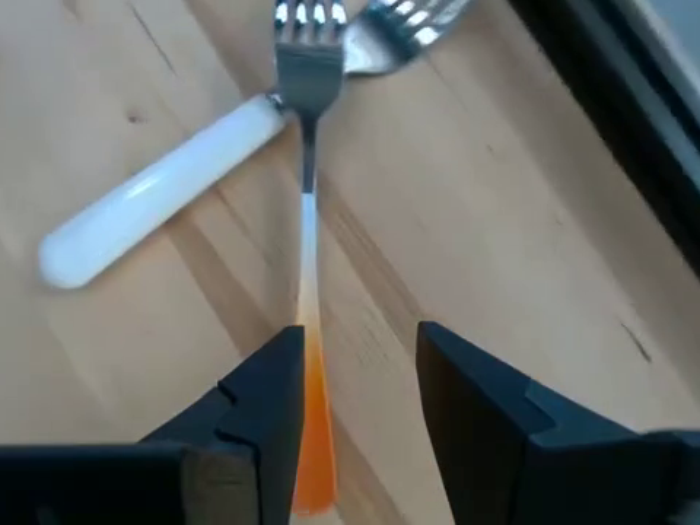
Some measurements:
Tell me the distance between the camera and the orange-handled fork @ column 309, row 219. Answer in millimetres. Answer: 149 mm.
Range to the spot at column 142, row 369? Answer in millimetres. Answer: 139 mm.
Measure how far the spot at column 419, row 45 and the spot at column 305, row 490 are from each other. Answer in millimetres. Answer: 146 mm.
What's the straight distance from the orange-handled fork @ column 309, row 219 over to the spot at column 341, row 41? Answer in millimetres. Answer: 57 mm.
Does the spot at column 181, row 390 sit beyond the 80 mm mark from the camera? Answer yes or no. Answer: Yes.
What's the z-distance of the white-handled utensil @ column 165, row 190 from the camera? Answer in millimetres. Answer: 140 mm.
